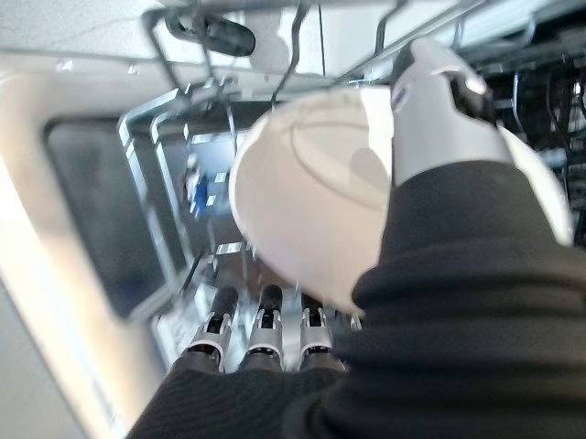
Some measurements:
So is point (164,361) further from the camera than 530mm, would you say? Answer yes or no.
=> no
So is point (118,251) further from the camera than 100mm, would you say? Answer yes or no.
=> yes
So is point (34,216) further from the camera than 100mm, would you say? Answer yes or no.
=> yes
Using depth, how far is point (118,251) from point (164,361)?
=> 11.8cm
